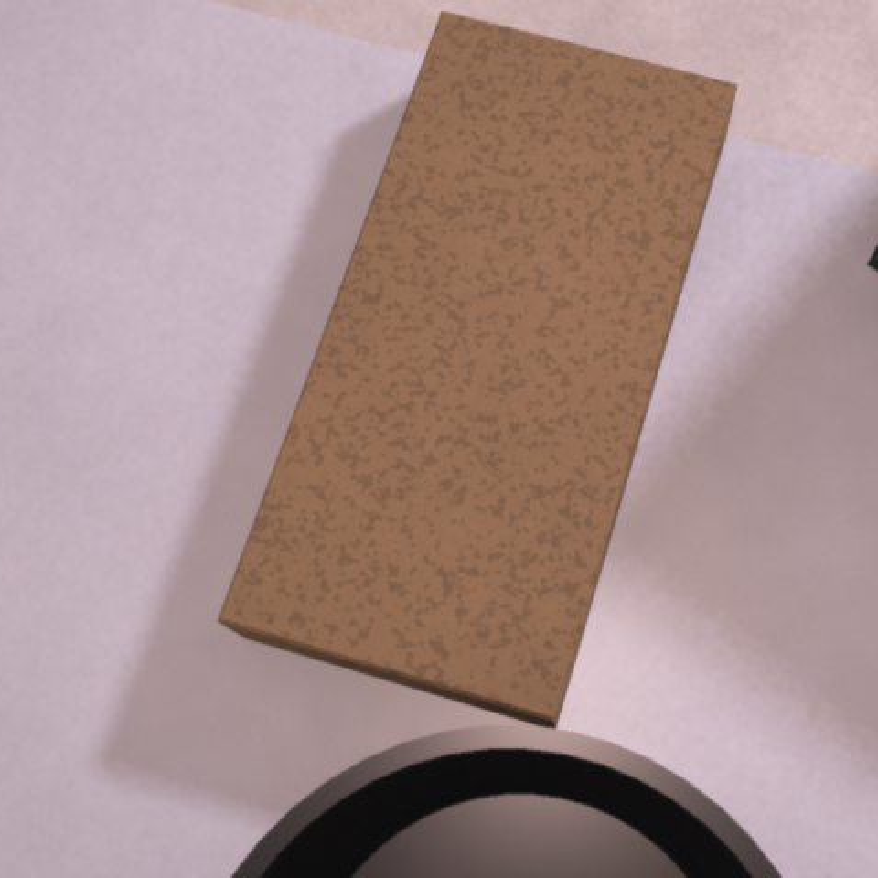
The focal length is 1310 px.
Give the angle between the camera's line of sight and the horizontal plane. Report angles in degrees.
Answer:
72°.
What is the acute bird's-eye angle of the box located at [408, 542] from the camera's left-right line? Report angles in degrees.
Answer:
72°.
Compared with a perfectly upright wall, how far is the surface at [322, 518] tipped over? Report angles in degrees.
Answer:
90°.
